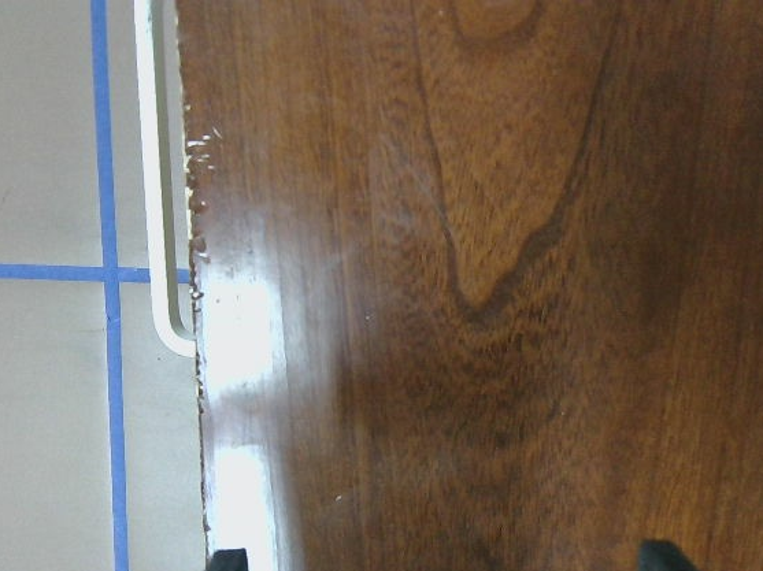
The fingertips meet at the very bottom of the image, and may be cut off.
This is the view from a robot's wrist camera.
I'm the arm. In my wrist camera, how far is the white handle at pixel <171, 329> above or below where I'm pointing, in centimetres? Up 4.4 cm.
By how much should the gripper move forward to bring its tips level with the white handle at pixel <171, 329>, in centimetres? Roughly 12.7 cm.
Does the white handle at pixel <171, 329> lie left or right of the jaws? Left.
